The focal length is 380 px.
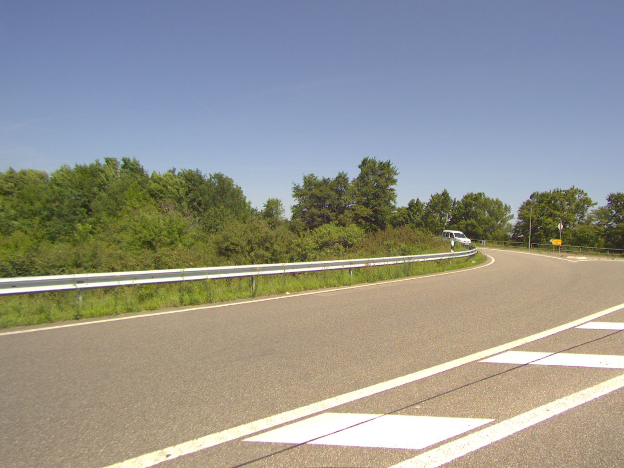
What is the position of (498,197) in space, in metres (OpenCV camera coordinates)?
(29.92, -5.69, 59.82)

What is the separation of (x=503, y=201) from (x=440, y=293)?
5924 cm

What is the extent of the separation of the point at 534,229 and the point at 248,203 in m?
53.0

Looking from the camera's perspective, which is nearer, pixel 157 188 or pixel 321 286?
pixel 321 286

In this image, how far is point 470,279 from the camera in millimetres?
12289

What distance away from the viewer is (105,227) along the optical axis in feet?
125

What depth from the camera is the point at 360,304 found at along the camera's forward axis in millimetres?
8146

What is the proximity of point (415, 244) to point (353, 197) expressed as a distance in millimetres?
20747

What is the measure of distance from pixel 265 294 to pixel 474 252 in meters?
19.5

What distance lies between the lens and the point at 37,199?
4417 cm

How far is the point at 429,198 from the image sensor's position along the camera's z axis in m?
68.4

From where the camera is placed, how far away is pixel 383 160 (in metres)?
46.2

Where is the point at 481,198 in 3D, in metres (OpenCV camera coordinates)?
(27.47, -5.52, 60.65)

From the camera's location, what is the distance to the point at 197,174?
74.6 m

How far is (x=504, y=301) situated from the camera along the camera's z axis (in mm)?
8350

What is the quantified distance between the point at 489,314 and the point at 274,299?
465 centimetres

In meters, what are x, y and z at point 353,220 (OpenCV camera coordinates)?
(4.87, -1.51, 44.86)

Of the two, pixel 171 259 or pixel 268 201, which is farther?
pixel 268 201

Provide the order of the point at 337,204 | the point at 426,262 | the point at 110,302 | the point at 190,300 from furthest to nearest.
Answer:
1. the point at 337,204
2. the point at 426,262
3. the point at 190,300
4. the point at 110,302

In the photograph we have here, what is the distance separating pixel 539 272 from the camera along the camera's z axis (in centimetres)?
1424

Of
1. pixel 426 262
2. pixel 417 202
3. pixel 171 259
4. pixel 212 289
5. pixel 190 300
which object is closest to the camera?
pixel 190 300

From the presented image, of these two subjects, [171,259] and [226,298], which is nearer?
[226,298]

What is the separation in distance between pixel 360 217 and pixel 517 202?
30.1 m
